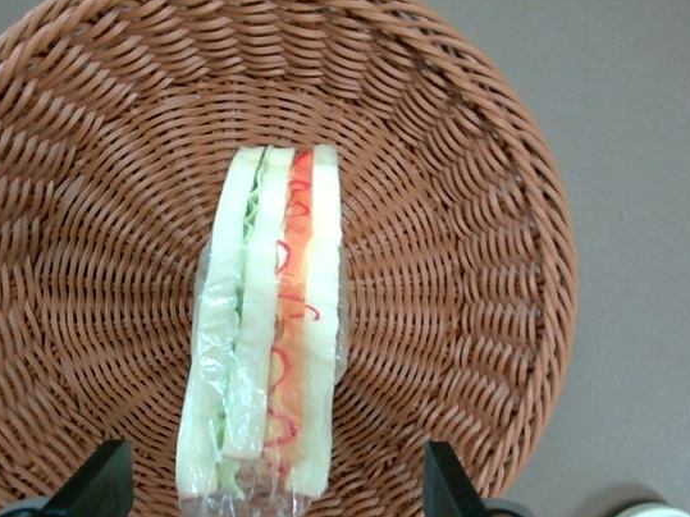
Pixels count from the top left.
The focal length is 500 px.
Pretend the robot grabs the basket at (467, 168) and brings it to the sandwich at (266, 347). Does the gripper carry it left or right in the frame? Left
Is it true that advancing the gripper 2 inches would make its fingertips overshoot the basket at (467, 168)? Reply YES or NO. NO
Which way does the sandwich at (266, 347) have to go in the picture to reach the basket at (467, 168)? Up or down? Up
